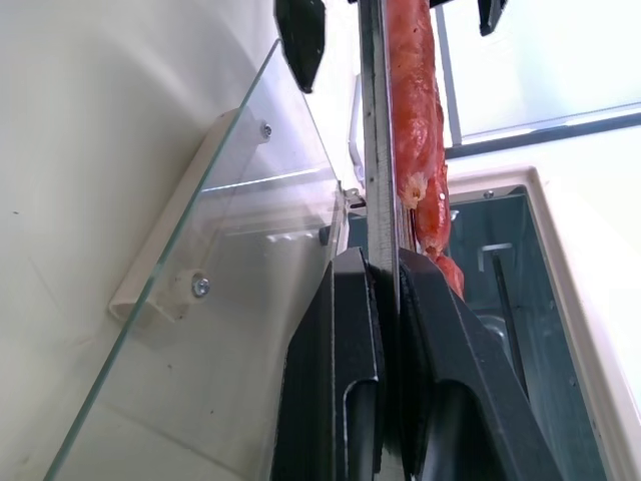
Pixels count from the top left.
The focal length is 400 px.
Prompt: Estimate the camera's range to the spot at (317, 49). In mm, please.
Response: approx. 179 millimeters

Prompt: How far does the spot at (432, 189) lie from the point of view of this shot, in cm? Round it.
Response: approx. 13 centimeters

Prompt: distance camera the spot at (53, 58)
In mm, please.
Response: approx. 148 millimeters

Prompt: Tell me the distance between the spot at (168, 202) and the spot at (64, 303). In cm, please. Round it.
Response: approx. 7 centimeters

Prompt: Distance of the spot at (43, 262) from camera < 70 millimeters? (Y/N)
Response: N

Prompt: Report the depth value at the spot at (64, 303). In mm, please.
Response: approx. 140 millimeters

